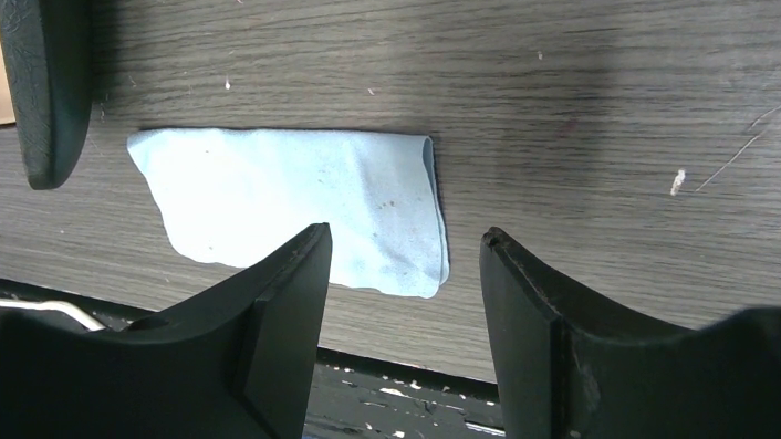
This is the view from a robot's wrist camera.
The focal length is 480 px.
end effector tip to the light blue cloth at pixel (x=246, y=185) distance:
85 mm.
